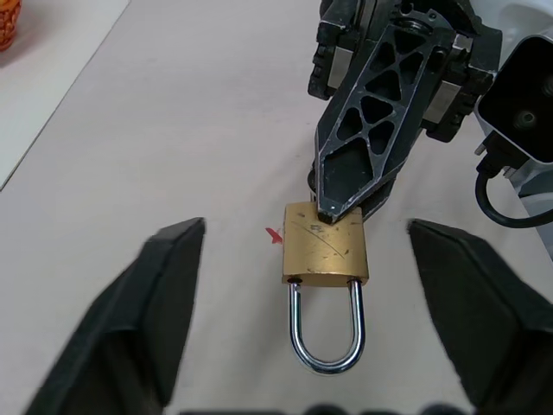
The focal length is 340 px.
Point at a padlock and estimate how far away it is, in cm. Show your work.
Pixel: (325, 255)
Edges: (324, 373), (326, 224)
Span in the image = sqrt((326 - 324)^2 + (373 - 224)^2) = 149 px
Real span: about 4.1 cm
Depth = focal length * real span / span in the image = 340 * 4.1 / 149 = 9.4 cm
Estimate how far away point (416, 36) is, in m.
0.107
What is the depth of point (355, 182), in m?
0.098
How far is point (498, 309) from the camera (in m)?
0.064
